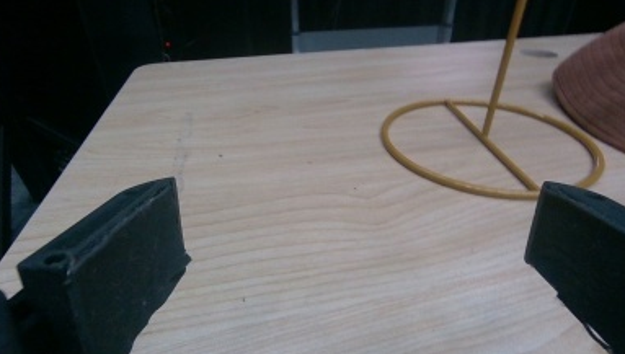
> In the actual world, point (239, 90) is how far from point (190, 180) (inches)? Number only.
7.2
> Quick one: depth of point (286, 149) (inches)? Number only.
10.7
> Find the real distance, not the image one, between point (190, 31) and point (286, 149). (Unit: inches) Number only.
53.9
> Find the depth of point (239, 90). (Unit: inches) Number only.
15.4
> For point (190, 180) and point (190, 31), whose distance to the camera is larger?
point (190, 31)
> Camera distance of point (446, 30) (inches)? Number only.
67.8
